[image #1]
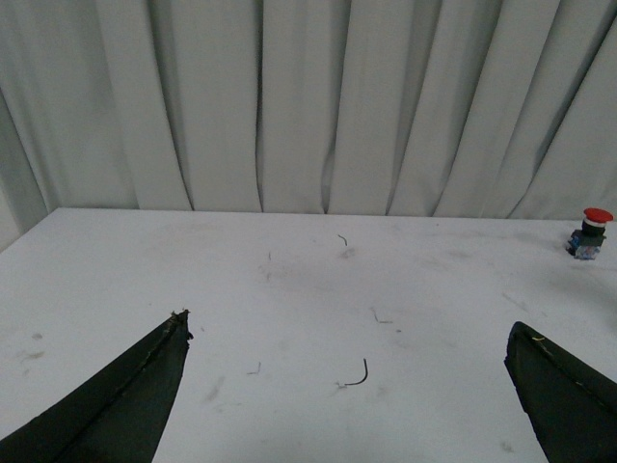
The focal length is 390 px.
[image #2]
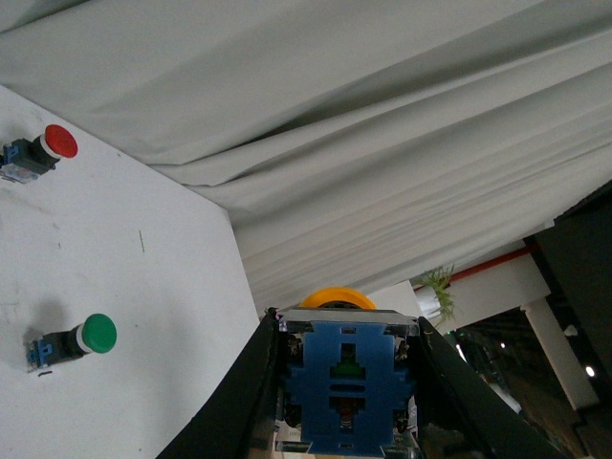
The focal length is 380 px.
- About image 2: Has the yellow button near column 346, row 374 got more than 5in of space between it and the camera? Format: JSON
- {"answer": false}
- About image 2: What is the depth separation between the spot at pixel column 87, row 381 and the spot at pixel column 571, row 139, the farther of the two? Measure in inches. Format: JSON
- {"answer_in": 26.0}
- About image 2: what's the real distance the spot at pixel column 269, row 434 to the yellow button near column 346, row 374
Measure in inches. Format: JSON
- {"answer_in": 0.8}
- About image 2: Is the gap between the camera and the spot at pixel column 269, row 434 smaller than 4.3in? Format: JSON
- {"answer": true}
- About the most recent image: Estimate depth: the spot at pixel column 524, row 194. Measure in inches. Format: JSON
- {"answer_in": 53.7}
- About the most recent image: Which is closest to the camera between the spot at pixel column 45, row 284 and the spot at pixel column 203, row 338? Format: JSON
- {"answer": "spot at pixel column 45, row 284"}
